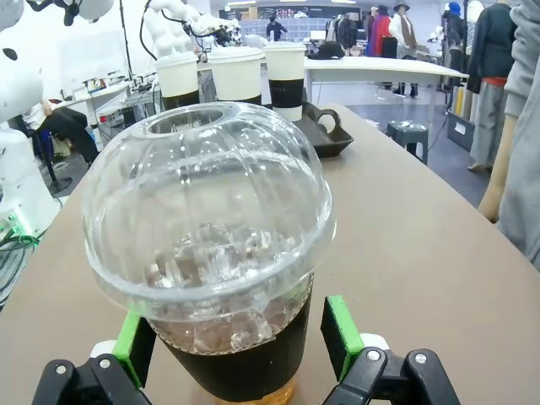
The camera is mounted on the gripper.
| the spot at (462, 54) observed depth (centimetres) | 296 |
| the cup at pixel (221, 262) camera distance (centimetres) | 7 |
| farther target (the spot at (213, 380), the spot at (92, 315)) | spot at (92, 315) |
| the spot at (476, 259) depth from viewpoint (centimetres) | 26 |
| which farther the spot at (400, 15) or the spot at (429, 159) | spot at (400, 15) |
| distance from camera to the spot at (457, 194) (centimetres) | 37 |
